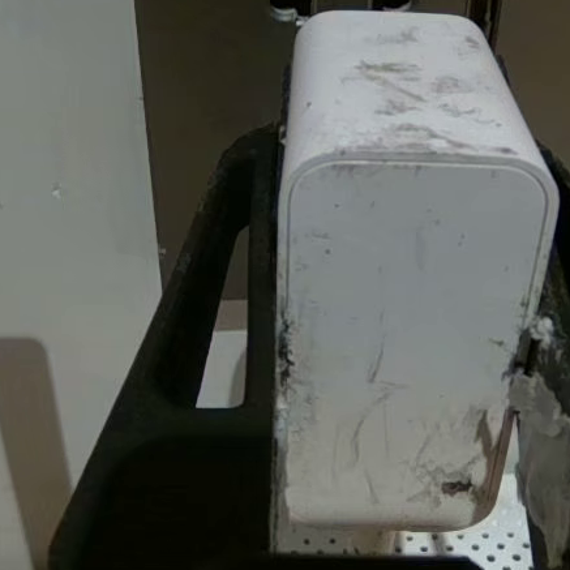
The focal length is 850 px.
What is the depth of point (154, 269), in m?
0.186
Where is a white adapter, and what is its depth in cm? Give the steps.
Pixel: (419, 197)
Endpoints: (278, 265), (541, 279)
Size in the image = sqrt((541 - 278)^2 + (279 - 265)^2) = 263 px
True size ≈ 2.9 cm
Depth = focal length * true size / size in the image = 850 * 2.9 / 263 = 9.4 cm
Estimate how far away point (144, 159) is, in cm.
17.3
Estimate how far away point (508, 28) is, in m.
0.156
